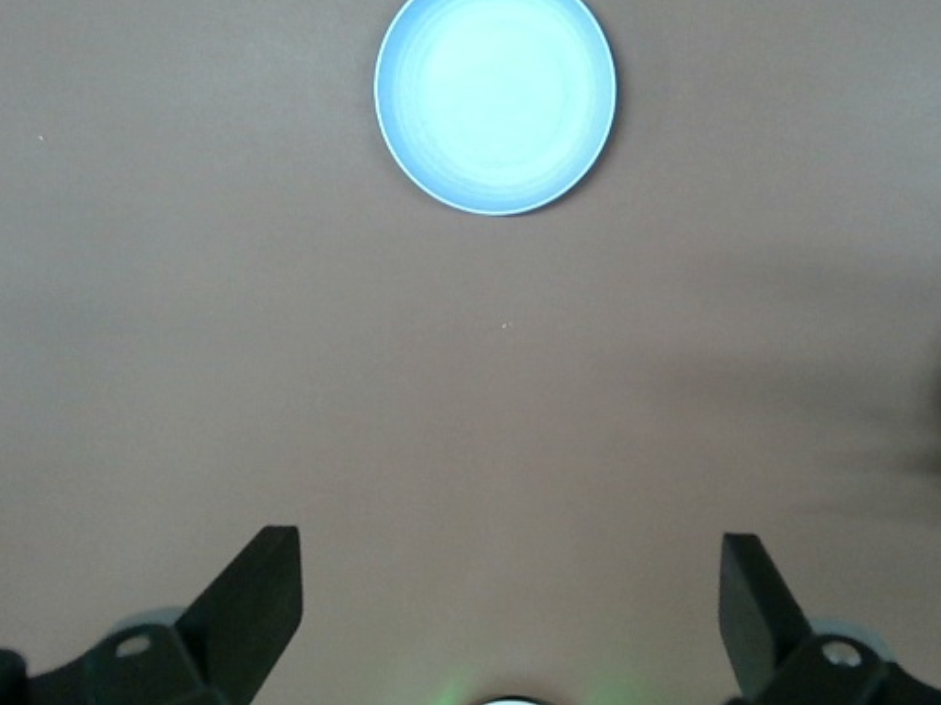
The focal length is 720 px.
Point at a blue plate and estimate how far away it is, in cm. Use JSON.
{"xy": [496, 74], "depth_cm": 59.9}
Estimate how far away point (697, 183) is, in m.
0.612
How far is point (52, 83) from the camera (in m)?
0.636
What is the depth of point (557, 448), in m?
0.670
